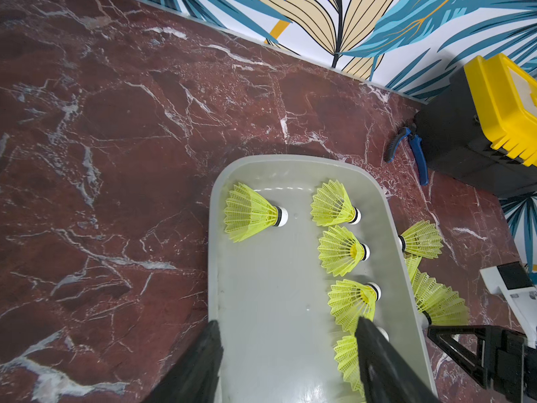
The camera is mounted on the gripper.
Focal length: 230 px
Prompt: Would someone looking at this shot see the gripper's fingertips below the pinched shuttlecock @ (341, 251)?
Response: Yes.

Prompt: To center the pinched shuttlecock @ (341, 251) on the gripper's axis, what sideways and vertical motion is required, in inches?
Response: The in-plane displacement from the gripper axis to the pinched shuttlecock @ (341, 251) amounts to 3.0 in to the right and 4.6 in down.

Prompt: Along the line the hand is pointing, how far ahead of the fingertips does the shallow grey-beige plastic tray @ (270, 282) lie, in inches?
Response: 6.0 in more.

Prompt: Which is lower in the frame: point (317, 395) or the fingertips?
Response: Point (317, 395) is lower in the frame.

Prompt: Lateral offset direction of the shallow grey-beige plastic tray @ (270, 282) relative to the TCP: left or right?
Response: Left, I think.

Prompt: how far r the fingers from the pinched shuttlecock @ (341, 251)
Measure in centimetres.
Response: 23.8 cm from the fingertips.

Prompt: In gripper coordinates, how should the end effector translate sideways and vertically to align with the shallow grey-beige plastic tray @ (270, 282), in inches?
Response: It's 0.9 in to the left and 5.1 in down.

